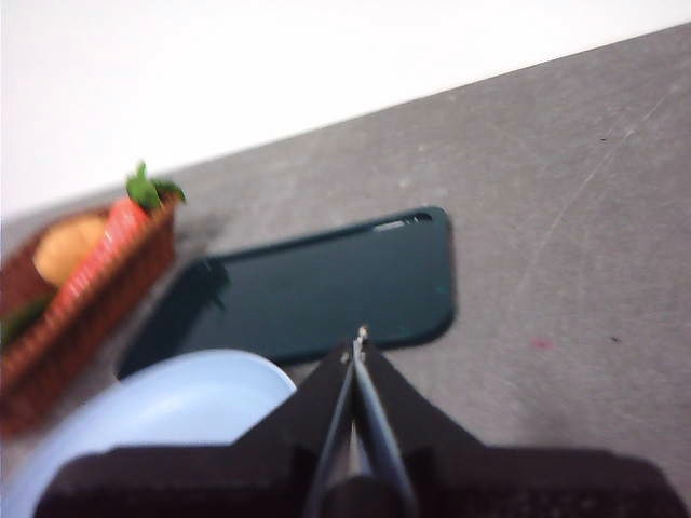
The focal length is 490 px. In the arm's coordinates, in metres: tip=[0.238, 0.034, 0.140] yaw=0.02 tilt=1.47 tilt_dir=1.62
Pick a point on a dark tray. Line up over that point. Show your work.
Dark tray: pixel (314, 285)
Going straight down, the gripper lands: below the image
Gap right in the image ~ -0.067 m
Gap up in the image ~ 0.245 m
Image right, in the arm's axes = (cos(yaw), sin(yaw)) = (cos(0.02), sin(0.02)) = (1.000, 0.020)
Image up, in the arm's axes = (-sin(yaw), cos(yaw)) = (-0.020, 1.000)
Move = gap right * image right + gap up * image up = -0.067 * (1.000, 0.020) + 0.245 * (-0.020, 1.000) = (-0.072, 0.244) m
New position = tip + move = (0.238, 0.034) + (-0.072, 0.244) = (0.166, 0.278) m
Distance to move = sqrt((-0.072)**2 + 0.244**2) = 0.254 m
Lined up to begin with (within 0.02 m)? 0.254 >= 0.02, so no
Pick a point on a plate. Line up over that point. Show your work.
Plate: pixel (163, 414)
Going straight down, the gripper lands: below the image
Gap right in the image ~ -0.173 m
Gap up in the image ~ 0.149 m
Image right, in the arm's axes = (cos(yaw), sin(yaw)) = (cos(0.02), sin(0.02)) = (1.000, 0.020)
Image up, in the arm's axes = (-sin(yaw), cos(yaw)) = (-0.020, 1.000)
Move = gap right * image right + gap up * image up = -0.173 * (1.000, 0.020) + 0.149 * (-0.020, 1.000) = (-0.176, 0.146) m
New position = tip + move = (0.238, 0.034) + (-0.176, 0.146) = (0.062, 0.180) m
Distance to move = sqrt((-0.176)**2 + 0.146**2) = 0.229 m
Lined up to begin with (within 0.02 m)? 0.229 >= 0.02, so no
